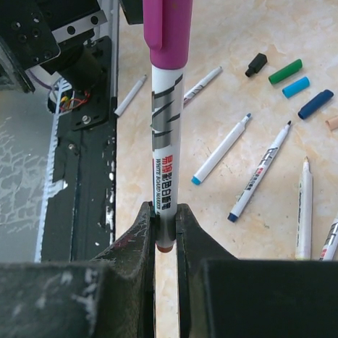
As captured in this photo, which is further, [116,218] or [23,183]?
[23,183]

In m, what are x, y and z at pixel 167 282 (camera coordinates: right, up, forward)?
(-0.001, -0.050, 0.123)

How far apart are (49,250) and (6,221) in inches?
4.47

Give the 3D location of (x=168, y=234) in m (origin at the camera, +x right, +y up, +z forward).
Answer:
(0.000, -0.026, 0.113)

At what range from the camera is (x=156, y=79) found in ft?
0.279

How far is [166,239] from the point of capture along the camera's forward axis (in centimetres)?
9.5

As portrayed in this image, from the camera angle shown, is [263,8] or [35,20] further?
[263,8]

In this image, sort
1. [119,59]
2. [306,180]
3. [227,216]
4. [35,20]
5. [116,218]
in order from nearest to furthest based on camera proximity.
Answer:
[35,20] < [306,180] < [227,216] < [116,218] < [119,59]

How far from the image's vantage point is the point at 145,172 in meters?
0.388

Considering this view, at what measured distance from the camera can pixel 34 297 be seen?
0.032 meters

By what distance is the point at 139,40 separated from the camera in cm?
51.0

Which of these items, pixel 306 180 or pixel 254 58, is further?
pixel 254 58

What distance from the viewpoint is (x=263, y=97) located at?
1.169ft

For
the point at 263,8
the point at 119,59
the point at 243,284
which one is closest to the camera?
the point at 243,284

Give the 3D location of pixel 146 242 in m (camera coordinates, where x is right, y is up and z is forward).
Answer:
(-0.007, -0.024, 0.094)

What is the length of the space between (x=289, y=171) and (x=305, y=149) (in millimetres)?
30

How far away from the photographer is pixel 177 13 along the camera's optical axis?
7.2cm

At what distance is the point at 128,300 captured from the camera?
4.0 centimetres

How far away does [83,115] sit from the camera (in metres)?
0.474

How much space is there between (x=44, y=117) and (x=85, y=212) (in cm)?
23.0

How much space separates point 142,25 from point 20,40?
1.264 ft

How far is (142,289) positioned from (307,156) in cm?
30.4

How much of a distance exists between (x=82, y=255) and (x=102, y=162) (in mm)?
135
